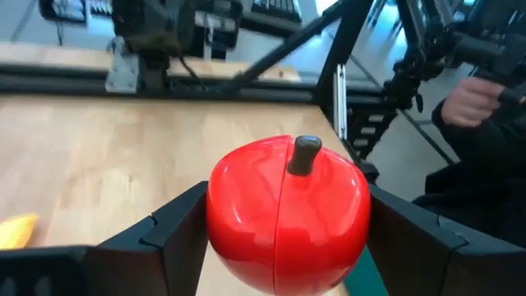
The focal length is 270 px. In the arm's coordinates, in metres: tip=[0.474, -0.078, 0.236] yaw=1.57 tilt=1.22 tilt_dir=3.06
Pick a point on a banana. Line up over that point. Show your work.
Banana: at (17, 227)
Going straight down, the gripper lands at: (289, 196)
Error right in the picture ≈ -0.228 m
Error up in the picture ≈ 0.084 m (measured in the arm's xy plane; from this camera angle, the point appears below the landing spot)
Picture right, in the arm's axes = (cos(yaw), sin(yaw)) = (cos(1.57), sin(1.57)) = (0.001, 1.000)
Picture up, in the arm's axes = (-sin(yaw), cos(yaw)) = (-1.000, 0.001)
Move = error right × picture right + error up × picture up = -0.228 × (0.001, 1.000) + 0.084 × (-1.000, 0.001) = (-0.084, -0.228) m
New position = tip + move = (0.474, -0.078) + (-0.084, -0.228) = (0.390, -0.306) m
Length of the move = √((-0.084)² + (-0.228)²) = 0.243 m
Already lined up (within 0.02 m)? 0.243 ≥ 0.02, so no
